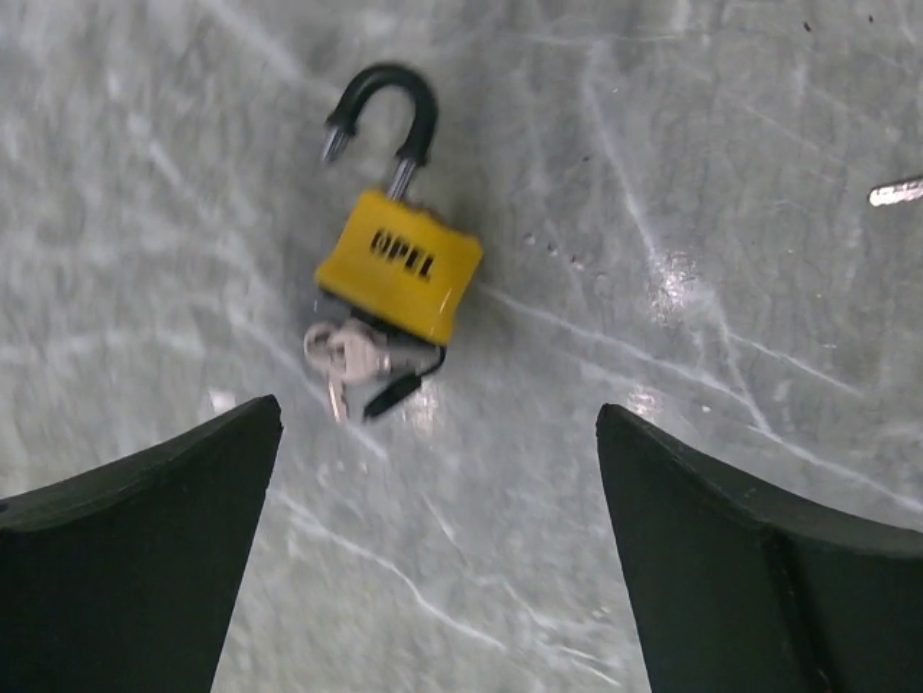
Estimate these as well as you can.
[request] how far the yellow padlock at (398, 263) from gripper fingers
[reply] 56 mm
